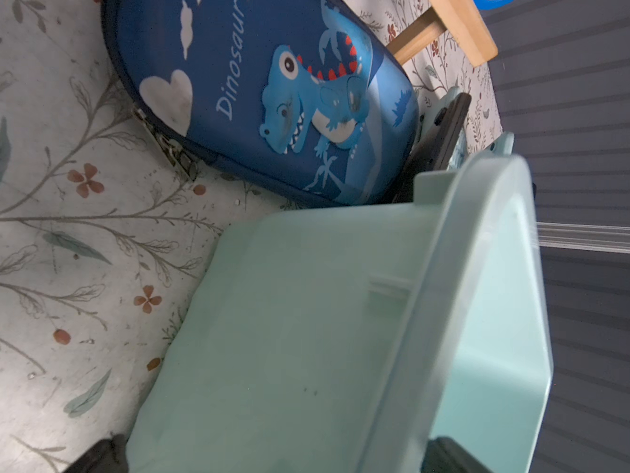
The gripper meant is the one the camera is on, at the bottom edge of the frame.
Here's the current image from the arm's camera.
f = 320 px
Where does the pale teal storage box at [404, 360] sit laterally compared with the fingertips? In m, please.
0.031 meters right, roughly.
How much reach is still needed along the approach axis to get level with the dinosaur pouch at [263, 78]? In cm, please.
11.9 centimeters or so.
